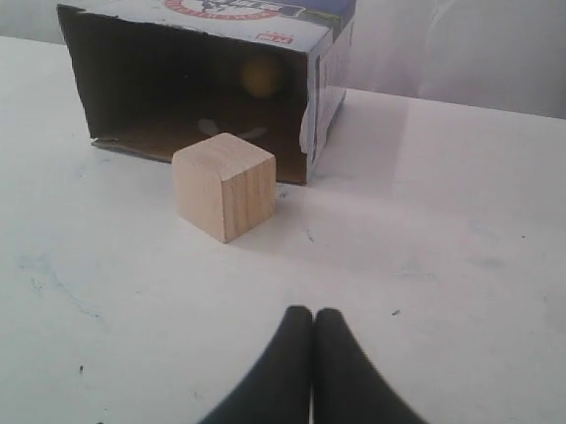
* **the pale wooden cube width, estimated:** 3.3 in
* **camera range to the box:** 22.7 in
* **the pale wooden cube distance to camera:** 14.5 in
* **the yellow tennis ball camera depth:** 24.3 in
